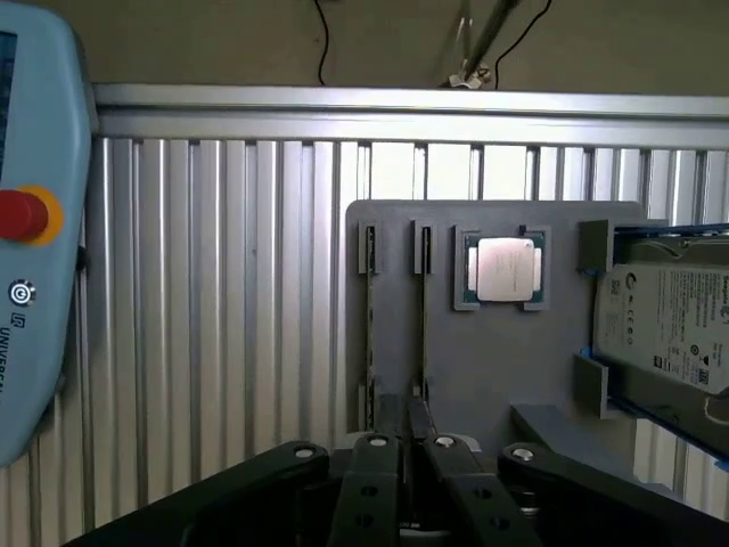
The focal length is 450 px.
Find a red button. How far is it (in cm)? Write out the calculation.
Pixel: (24, 213)
Edge pixels: (23, 192), (23, 239)
Apparent size = 239 - 192 = 47 px
Physical size: about 2.8 cm
Distance from the camera = focal length * physical size / apparent size = 450 * 2.8 / 47 = 26.8 cm
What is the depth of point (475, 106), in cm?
31.3
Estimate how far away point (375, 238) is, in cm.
29.0
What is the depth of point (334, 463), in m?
0.105
